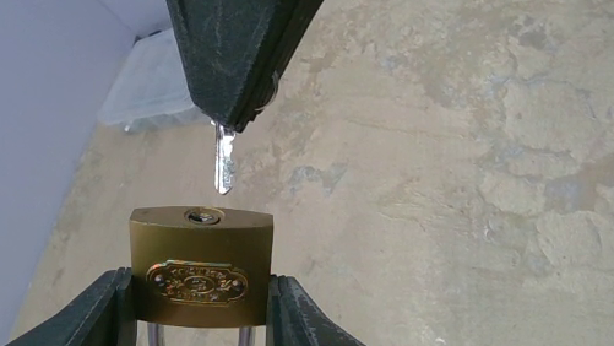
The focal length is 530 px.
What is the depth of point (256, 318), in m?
0.139
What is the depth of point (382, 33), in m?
0.470
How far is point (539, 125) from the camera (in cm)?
32.6
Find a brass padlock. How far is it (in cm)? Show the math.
Position in the image: (199, 246)
Opposite edges: (132, 266), (270, 266)
Span in pixels = 270 - 132 = 138 px
True span: about 3.5 cm
Depth = focal length * true span / span in pixels = 530 * 3.5 / 138 = 13.4 cm
